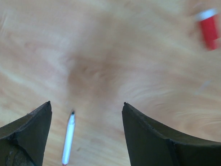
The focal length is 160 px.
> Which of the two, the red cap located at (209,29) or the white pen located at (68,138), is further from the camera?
white pen
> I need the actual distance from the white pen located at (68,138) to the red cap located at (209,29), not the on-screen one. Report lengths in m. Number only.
0.210
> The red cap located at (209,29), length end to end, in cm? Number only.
4.3
